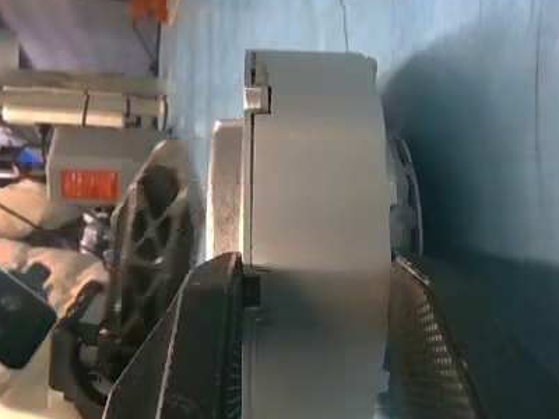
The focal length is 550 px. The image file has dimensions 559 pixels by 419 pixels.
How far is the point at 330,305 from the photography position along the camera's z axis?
0.094 metres

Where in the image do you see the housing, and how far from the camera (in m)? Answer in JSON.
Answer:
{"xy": [317, 277], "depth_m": 0.093}

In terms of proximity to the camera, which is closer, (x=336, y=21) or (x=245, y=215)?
(x=245, y=215)

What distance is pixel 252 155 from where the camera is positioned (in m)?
0.099

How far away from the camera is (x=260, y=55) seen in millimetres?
113

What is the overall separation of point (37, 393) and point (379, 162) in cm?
16.4

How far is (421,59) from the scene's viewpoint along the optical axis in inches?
5.32

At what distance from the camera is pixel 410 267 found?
0.087 m

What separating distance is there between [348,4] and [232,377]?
0.140 metres

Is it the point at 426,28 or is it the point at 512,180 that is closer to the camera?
the point at 512,180

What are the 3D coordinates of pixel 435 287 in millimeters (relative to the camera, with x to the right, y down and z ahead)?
(22, 11, 80)

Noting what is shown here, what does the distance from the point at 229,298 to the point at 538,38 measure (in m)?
0.070

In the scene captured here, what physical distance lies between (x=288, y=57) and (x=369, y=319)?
54 mm

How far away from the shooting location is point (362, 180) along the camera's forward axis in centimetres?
9.7

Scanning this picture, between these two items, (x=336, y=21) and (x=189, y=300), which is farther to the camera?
(x=336, y=21)

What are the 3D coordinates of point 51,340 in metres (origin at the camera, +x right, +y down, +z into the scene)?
(-0.088, 0.050, 0.206)

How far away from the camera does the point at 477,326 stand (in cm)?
7.3

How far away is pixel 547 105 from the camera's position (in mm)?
96
